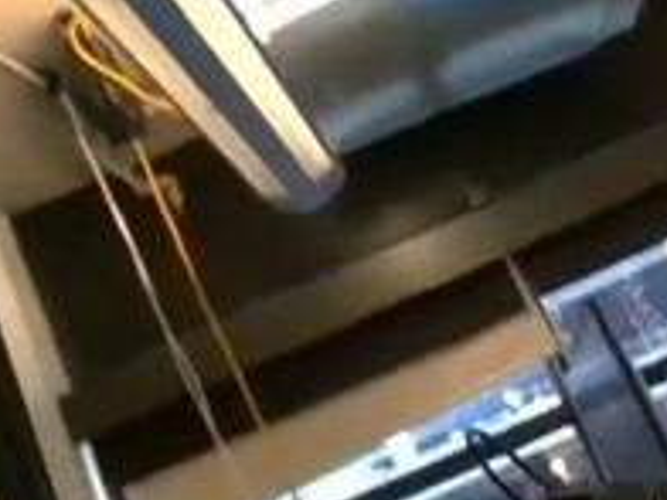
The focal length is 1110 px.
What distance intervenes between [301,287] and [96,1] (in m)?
1.971

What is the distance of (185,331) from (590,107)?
1620 mm

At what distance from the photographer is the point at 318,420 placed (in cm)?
392.0

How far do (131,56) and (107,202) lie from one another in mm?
1926

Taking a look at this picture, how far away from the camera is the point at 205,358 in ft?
13.140

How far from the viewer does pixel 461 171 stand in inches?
153.25

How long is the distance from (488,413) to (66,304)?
155.0cm

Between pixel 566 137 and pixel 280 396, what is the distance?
134.9 cm

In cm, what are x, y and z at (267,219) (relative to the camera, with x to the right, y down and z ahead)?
(-21.1, -10.1, 402.2)

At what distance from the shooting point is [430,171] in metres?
3.918

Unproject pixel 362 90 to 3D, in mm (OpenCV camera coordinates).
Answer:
(109, -503, 3621)

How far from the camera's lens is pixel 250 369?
3989 millimetres

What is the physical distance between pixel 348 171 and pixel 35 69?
1.033m

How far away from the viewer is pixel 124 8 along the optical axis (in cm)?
209.2

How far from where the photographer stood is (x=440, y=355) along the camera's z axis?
386.2cm

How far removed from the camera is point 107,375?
4.041 metres

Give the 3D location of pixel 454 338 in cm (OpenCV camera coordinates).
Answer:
(42.9, 31.0, 386.2)

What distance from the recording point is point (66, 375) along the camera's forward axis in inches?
162.08

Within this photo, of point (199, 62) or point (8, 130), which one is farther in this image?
point (8, 130)
